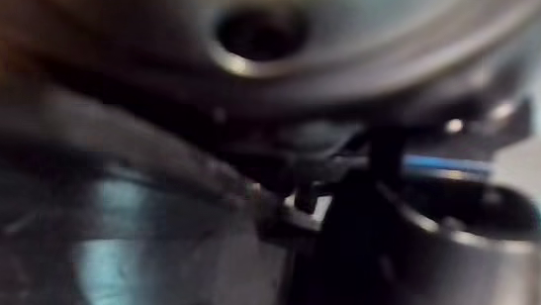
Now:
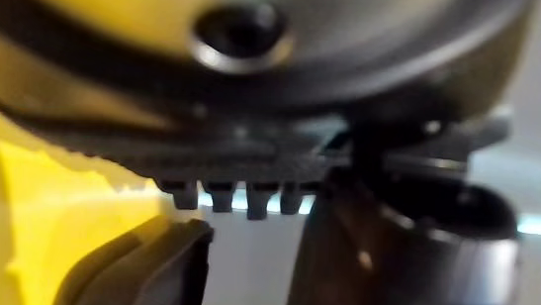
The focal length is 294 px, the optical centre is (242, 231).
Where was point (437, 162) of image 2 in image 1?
moved
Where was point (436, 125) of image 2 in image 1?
moved
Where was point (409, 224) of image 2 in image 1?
on the gripper
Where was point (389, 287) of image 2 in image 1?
on the gripper
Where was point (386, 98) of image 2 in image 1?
moved
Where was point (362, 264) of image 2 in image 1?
on the gripper
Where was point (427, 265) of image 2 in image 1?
on the gripper
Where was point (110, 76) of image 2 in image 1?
moved
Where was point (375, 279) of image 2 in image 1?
on the gripper
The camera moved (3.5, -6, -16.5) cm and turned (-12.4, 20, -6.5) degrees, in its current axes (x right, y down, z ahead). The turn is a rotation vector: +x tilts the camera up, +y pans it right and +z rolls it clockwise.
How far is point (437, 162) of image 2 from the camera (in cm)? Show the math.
Same point in image 1: it moved, so can't triangulate
Depth ≈ 5.4 cm
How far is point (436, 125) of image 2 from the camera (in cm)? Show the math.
Same point in image 1: it moved, so can't triangulate
Depth ≈ 5.4 cm
